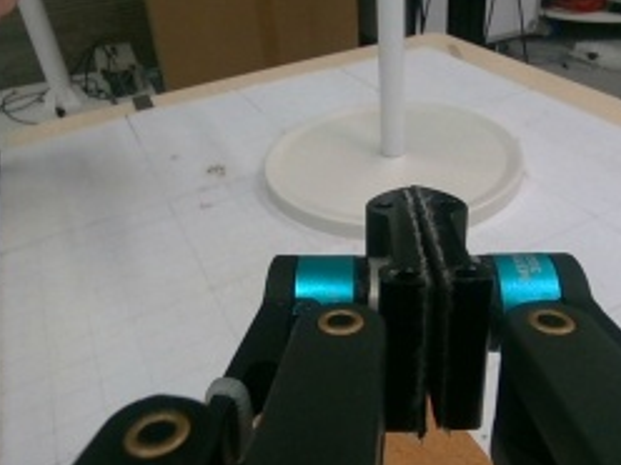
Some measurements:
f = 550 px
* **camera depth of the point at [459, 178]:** 398 mm
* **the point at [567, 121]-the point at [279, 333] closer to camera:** The point at [279, 333]
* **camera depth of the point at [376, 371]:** 58 mm
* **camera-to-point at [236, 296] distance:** 335 mm
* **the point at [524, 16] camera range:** 2471 mm
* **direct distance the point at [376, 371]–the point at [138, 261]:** 341 mm
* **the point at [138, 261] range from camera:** 376 mm
